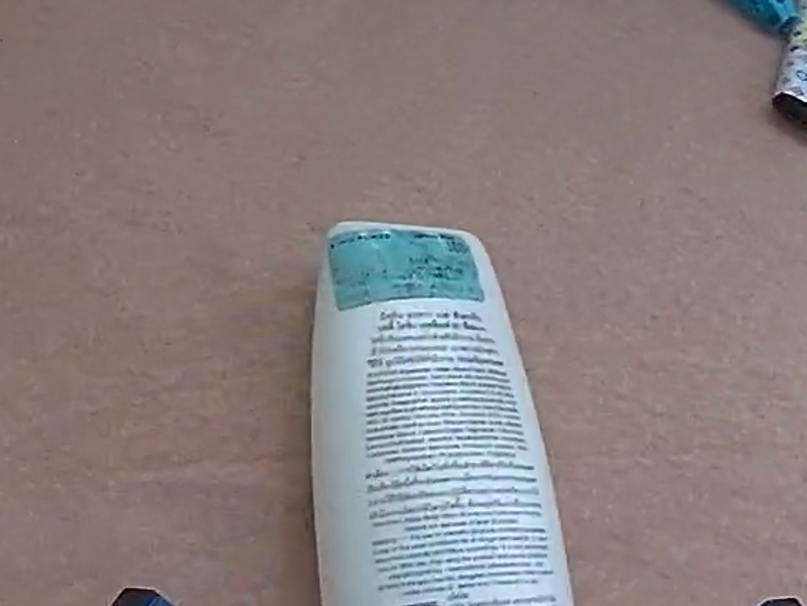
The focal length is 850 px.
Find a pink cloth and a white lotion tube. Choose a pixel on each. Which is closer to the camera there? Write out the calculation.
Pink cloth: pixel (44, 91), depth: about 20.2 cm
White lotion tube: pixel (442, 531), depth: about 15.1 cm
Compare the depths: 15.1 < 20.2
Answer: white lotion tube
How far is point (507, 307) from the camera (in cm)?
20.5
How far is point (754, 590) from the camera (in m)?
0.192
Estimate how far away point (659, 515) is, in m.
0.194
